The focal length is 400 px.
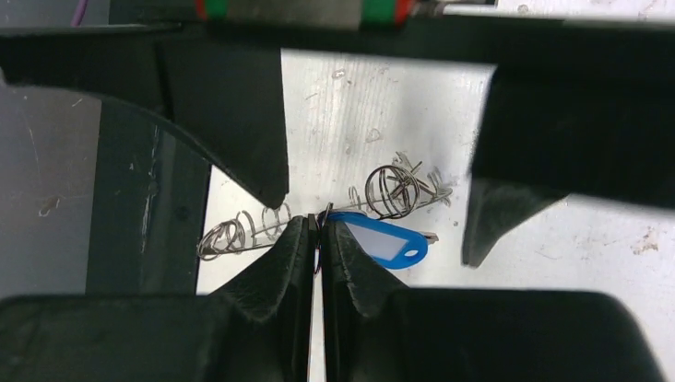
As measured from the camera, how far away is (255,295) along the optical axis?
7.7cm

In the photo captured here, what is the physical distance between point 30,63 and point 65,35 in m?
0.010

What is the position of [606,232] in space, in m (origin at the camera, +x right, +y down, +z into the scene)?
(0.192, 0.030, 0.291)

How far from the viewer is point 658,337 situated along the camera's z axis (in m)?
0.289

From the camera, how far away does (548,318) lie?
33 millimetres

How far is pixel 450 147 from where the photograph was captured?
313mm

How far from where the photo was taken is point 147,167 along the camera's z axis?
0.389 m

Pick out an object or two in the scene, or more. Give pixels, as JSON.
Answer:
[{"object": "blue-headed key", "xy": [383, 240]}]

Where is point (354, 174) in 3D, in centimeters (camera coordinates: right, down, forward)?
(1.4, -1.4, 33.6)

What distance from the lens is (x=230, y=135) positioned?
5.48 inches

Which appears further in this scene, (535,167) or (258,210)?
(258,210)

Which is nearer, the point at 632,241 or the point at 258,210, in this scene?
the point at 632,241

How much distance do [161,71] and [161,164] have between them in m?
0.303

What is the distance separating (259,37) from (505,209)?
0.238 feet

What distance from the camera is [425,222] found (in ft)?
1.064

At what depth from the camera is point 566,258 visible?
29.9 centimetres

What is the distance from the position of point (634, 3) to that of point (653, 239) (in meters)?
0.163

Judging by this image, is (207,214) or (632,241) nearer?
(632,241)
